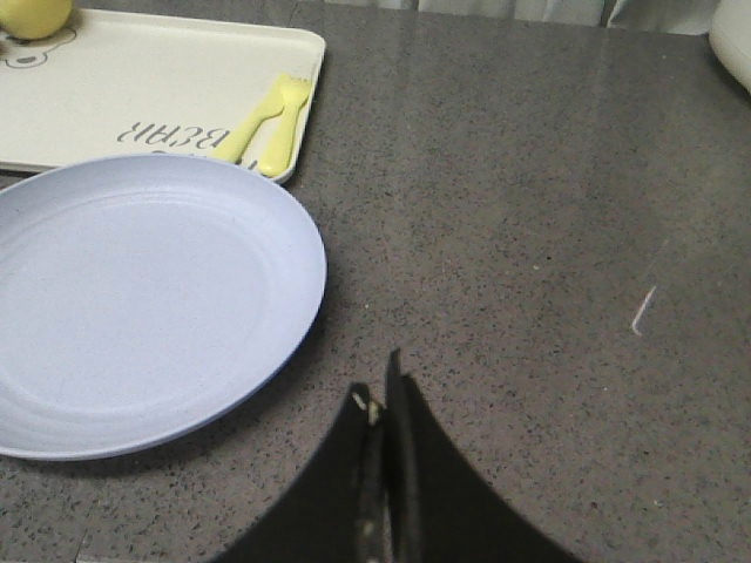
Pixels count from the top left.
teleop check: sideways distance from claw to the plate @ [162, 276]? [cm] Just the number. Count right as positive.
-13.6
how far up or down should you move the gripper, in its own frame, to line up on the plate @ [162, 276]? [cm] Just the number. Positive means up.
-6.2
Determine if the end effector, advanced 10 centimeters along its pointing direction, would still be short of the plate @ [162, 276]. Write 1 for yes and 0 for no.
1
